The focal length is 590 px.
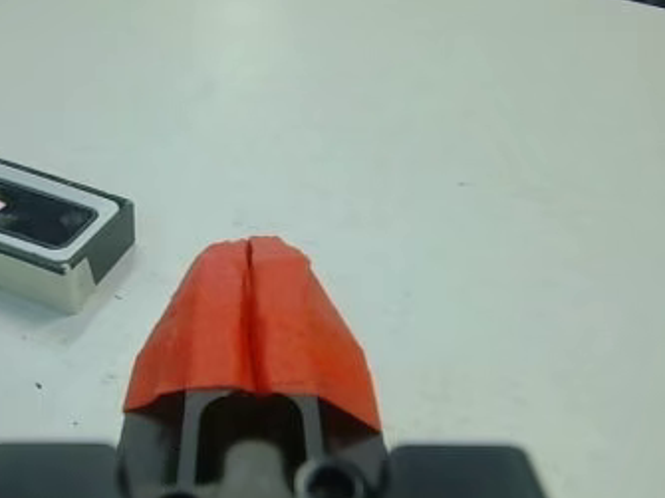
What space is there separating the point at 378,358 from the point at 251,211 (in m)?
0.10

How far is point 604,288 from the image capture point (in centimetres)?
26.9

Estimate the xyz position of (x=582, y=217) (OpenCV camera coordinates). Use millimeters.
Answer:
(119, -14, 310)

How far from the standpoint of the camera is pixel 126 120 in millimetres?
314

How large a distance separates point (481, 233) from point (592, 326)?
63mm

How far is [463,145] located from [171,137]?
0.16m

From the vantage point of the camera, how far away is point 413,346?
22.3 cm

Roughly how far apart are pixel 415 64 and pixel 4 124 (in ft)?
0.86

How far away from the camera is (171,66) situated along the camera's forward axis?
37.0 centimetres

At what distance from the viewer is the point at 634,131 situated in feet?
1.29

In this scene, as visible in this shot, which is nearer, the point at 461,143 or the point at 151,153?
the point at 151,153

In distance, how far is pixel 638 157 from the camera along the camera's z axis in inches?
14.46

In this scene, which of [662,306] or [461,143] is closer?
[662,306]

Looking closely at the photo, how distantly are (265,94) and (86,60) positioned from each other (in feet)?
0.37

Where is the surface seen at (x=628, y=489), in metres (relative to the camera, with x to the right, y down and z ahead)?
(0.091, 0.075, 0.192)

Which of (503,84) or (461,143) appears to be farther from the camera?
(503,84)

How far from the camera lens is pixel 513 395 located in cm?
21.3

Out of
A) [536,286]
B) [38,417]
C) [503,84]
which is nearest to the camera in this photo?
[38,417]

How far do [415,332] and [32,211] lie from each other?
0.498 feet

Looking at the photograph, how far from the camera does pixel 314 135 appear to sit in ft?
1.09

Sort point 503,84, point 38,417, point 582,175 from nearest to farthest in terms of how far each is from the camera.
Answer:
point 38,417 < point 582,175 < point 503,84

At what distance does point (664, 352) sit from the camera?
24.5 centimetres

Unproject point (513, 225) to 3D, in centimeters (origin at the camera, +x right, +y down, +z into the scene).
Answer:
(8.3, -1.0, 29.6)
